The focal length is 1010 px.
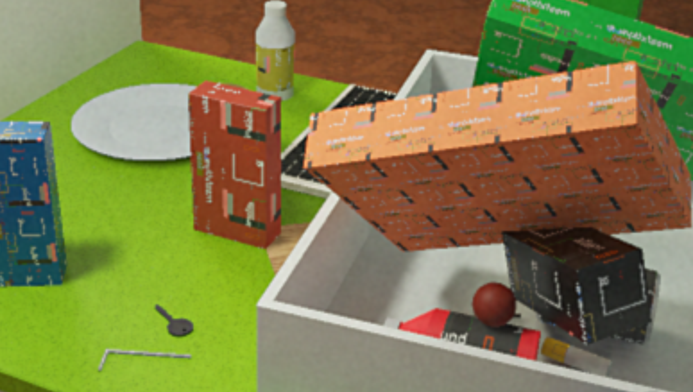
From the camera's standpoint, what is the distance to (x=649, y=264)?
1.129 metres

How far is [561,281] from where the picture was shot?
859mm

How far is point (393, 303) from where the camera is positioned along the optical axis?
3.438 ft

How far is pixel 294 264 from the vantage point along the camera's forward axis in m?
0.897

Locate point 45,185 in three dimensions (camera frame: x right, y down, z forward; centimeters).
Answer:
(-29.8, -1.1, 99.4)

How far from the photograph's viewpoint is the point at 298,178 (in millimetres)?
1243

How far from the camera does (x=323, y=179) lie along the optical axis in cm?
88.3

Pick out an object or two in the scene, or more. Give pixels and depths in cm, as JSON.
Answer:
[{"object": "box", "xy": [235, 163], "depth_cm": 108.6}]

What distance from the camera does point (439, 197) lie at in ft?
2.923

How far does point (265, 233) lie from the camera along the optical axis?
3.658 feet

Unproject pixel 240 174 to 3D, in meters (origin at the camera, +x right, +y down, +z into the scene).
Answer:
(-0.115, -0.023, 1.090)
